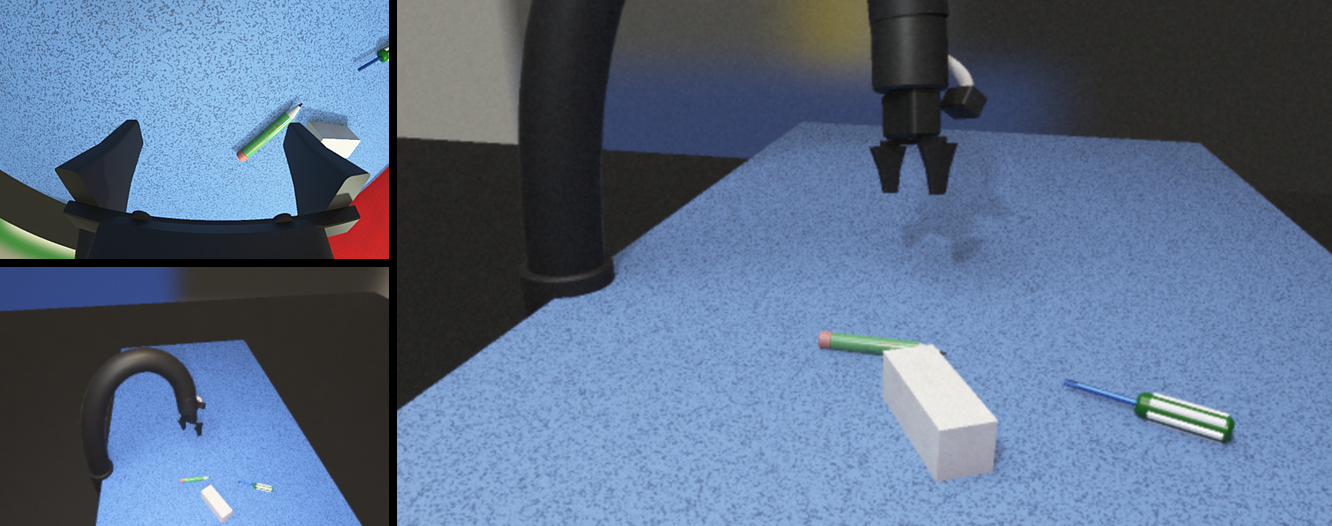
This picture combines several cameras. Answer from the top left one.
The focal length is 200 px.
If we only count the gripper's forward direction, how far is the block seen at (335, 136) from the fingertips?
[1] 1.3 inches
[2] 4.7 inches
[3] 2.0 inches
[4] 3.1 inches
2
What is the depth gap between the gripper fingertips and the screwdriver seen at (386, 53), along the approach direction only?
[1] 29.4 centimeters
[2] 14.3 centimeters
2
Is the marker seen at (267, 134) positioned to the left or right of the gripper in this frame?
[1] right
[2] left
1
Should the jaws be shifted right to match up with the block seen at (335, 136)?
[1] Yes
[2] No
1
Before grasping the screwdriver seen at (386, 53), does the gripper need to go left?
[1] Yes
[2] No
2
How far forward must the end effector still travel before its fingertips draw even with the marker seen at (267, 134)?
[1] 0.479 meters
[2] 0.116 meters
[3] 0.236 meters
2
